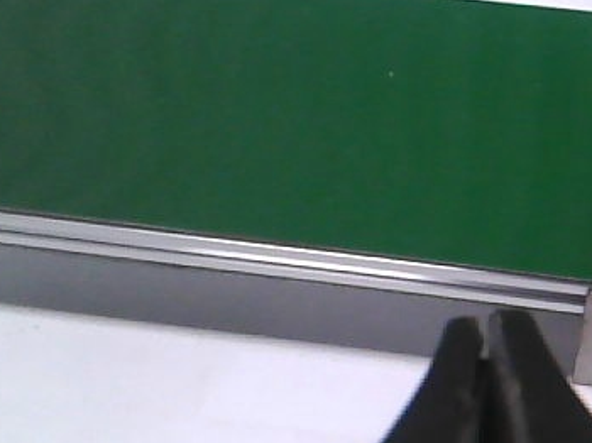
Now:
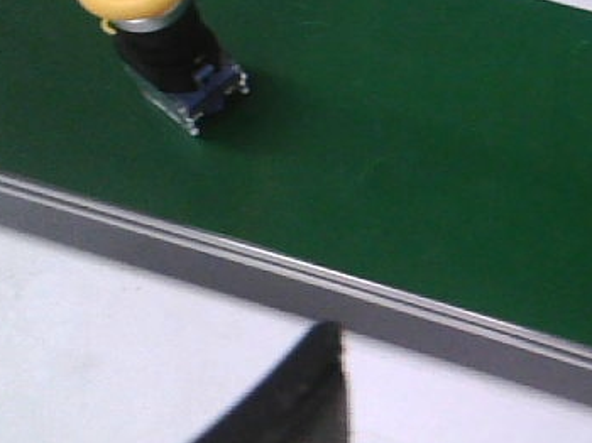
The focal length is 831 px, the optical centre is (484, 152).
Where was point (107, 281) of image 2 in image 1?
[1, 320]
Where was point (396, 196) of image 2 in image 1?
[290, 167]
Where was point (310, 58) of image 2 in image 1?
[198, 63]
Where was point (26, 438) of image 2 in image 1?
out of view
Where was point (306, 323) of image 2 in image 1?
[215, 333]
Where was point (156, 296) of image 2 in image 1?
[54, 328]
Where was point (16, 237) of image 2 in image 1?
out of view
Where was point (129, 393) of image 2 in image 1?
[26, 424]
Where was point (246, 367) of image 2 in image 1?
[152, 383]
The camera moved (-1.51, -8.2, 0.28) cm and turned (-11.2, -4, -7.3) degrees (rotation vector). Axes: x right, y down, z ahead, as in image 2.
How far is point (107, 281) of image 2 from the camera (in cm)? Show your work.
Match in image 1: (1, 320)
Lens distortion: too large to triangulate
Depth ≈ 36.9 cm
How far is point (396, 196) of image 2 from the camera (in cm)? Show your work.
Match in image 1: (290, 167)
Lens distortion: small
Corrected for the turn = (290, 167) rotated by (11.2, 4, 7.3) degrees = (357, -17)
Parallax in y = -17 - 196 = -213 px
Pixels from centre = -17 - 152 = -169 px
Depth = (focal length * move down - pixels from centre * move ahead) / parallax = (831 * (-8.2) - (-169) * 0.28) / (-213) = (-6814.2 - (-47.32)) / (-213) = -6766.88 / (-213) = 31.8 cm
